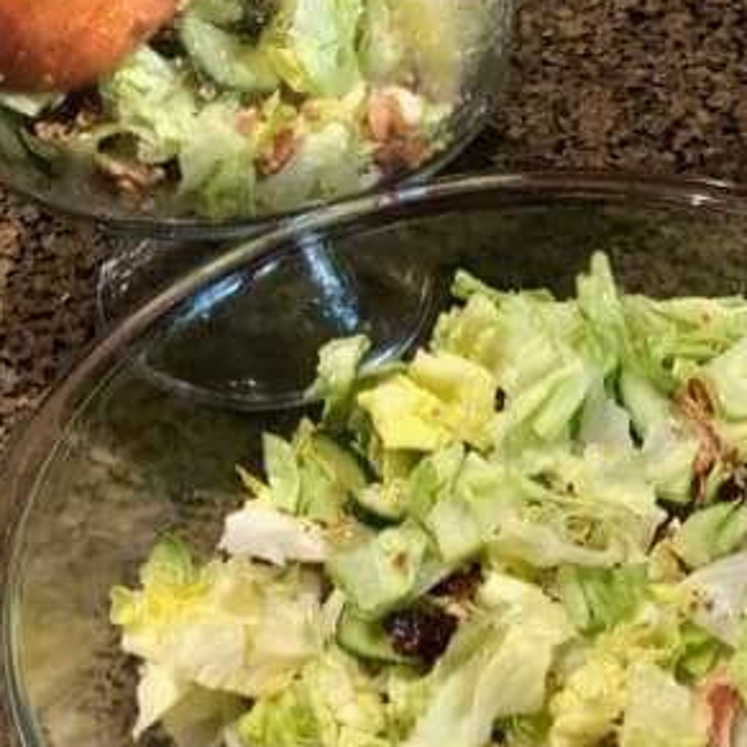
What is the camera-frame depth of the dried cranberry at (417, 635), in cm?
63.8
